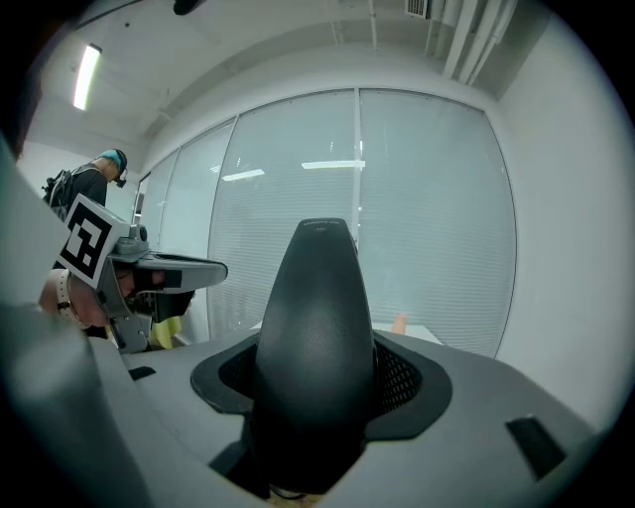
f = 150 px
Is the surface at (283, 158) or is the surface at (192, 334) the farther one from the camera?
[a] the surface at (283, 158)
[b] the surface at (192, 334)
b
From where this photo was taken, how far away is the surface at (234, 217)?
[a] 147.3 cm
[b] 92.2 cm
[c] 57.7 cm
b
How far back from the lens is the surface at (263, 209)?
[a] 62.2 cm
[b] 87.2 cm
b
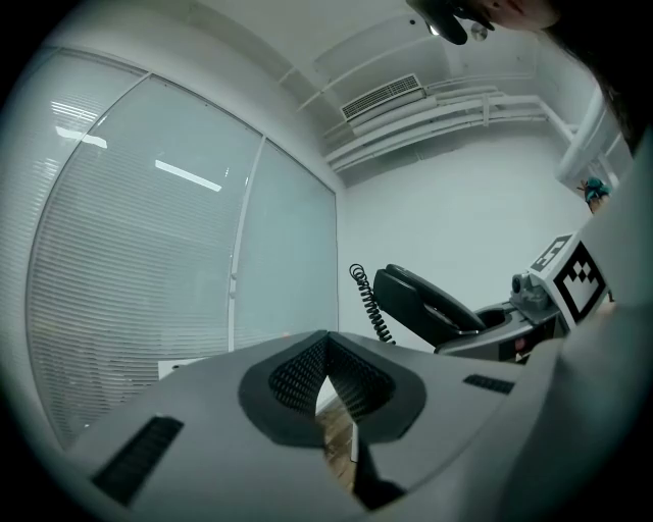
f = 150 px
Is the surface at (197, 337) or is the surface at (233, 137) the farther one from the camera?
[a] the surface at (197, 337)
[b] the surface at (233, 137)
b
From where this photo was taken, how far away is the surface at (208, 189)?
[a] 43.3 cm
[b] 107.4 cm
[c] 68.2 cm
c
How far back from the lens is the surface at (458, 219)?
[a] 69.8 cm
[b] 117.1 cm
b
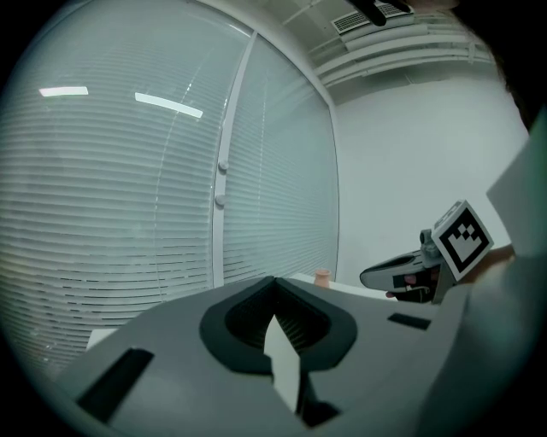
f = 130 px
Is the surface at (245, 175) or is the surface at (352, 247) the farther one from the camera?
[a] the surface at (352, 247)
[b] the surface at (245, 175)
a
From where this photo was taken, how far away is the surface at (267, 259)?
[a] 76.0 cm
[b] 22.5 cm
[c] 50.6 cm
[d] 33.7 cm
c
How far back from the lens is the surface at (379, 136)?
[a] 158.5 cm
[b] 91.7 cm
b
